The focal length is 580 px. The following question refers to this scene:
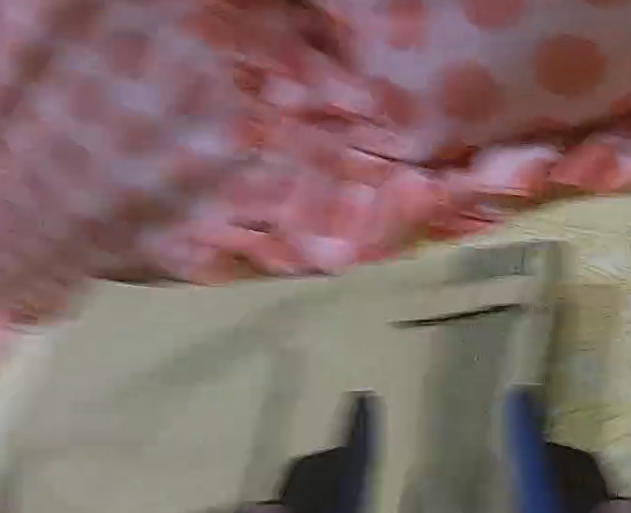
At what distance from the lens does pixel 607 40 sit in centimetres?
18.5

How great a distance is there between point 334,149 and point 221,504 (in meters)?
0.18

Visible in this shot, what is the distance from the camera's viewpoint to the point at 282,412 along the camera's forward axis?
7.94 inches

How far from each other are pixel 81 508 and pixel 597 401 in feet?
0.77

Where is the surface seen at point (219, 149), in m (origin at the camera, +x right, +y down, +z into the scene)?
(-0.055, -0.060, 0.324)

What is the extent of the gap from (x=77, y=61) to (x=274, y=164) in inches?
5.58

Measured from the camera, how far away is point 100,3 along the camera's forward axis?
300 millimetres

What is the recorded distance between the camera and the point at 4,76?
34.1cm

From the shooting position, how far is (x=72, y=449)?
27.5 centimetres

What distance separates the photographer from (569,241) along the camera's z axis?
0.662 ft

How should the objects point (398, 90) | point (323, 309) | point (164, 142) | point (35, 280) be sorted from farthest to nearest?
point (35, 280)
point (164, 142)
point (398, 90)
point (323, 309)

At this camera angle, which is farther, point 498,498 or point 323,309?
point 323,309

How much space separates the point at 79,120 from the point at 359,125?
0.18 metres

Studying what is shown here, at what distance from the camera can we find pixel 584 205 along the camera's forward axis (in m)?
0.21

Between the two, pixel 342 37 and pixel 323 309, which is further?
pixel 342 37

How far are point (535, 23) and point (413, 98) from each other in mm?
69

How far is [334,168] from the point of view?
299 millimetres

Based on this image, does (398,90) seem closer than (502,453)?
No

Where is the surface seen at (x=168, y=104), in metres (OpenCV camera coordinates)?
(-0.087, -0.086, 0.320)

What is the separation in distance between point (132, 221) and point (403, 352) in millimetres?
232

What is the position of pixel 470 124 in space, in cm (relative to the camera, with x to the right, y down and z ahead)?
(6.5, -5.7, 24.0)

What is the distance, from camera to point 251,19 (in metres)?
0.32

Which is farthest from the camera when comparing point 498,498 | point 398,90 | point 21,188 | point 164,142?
point 21,188
